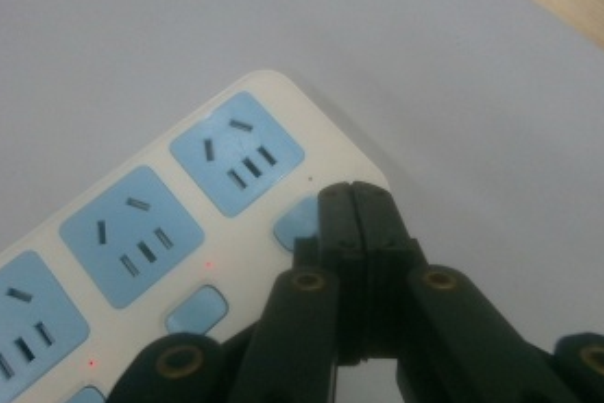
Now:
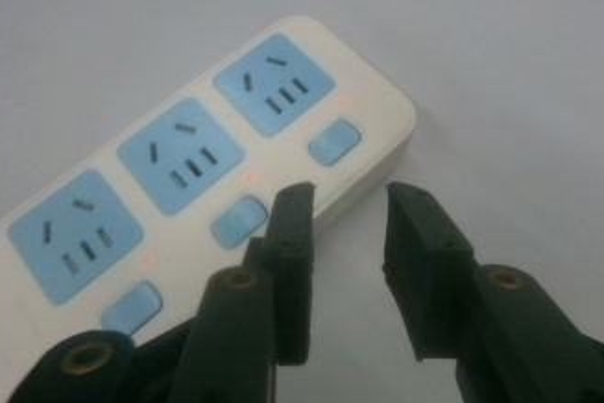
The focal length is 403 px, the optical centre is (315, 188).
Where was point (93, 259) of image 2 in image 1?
[30, 360]
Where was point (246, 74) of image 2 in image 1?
[207, 140]
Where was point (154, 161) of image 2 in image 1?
[102, 243]
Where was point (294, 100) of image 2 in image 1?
[260, 173]
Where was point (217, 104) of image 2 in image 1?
[173, 175]
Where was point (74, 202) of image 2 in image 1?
[9, 291]
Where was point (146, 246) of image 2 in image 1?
[93, 344]
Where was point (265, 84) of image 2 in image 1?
[227, 152]
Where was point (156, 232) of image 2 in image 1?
[103, 327]
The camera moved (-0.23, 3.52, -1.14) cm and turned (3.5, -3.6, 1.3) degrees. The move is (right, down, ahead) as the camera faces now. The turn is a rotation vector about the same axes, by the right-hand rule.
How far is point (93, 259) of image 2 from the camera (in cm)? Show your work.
In image 1: (30, 360)
Lens distortion: small
Corrected for the turn = (30, 360) rotated by (-3.5, 3.6, -1.3) degrees = (63, 388)
Shift in y = 388 - 259 = 129 px
Pixels from centre = 388 - 188 = 200 px
Depth = (focal length * move down - pixels from centre * move ahead) / shift = (403 * 3.52 - 200 * (-1.14)) / 129 = (1418.56 - (-228)) / 129 = 1646.56 / 129 = 12.8 cm
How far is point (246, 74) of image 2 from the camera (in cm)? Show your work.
In image 1: (207, 140)
Lens distortion: small
Corrected for the turn = (207, 140) rotated by (-3.5, 3.6, -1.3) degrees = (233, 167)
Shift in y = 167 - 74 = 93 px
Pixels from centre = 167 - 188 = -21 px
Depth = (focal length * move down - pixels from centre * move ahead) / shift = (403 * 3.52 - (-21) * (-1.14)) / 93 = (1418.56 - 23.94) / 93 = 1394.62 / 93 = 15.0 cm
